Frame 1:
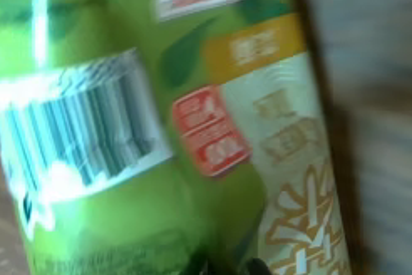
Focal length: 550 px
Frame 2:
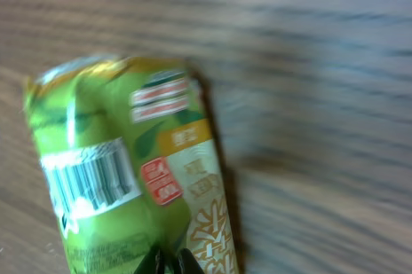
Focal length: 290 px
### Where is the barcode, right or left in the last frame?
Left.

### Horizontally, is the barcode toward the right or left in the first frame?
Left.

